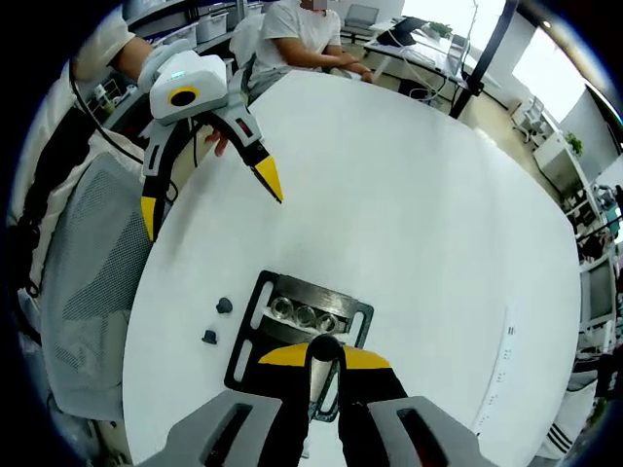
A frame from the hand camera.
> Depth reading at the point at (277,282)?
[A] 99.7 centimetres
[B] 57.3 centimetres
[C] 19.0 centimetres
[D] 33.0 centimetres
[C] 19.0 centimetres
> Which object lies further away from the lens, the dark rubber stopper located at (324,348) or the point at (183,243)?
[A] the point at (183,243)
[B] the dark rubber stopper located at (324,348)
[A] the point at (183,243)
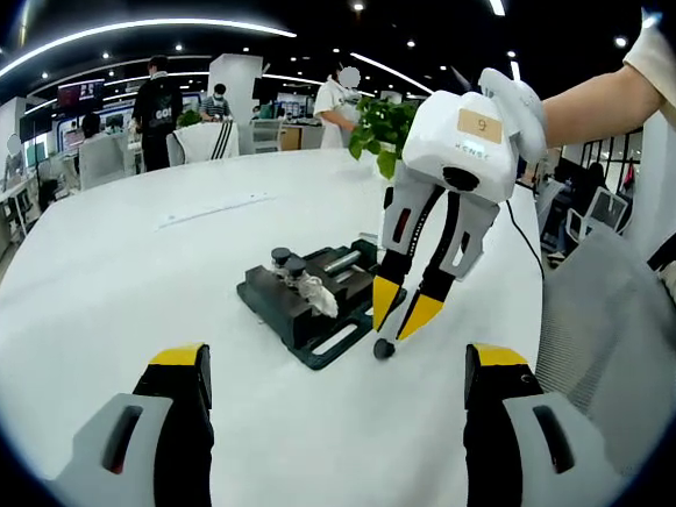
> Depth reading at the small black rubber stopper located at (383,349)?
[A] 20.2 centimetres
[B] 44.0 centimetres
[A] 20.2 centimetres
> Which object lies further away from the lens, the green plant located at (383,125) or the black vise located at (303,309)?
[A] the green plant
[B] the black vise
[A] the green plant
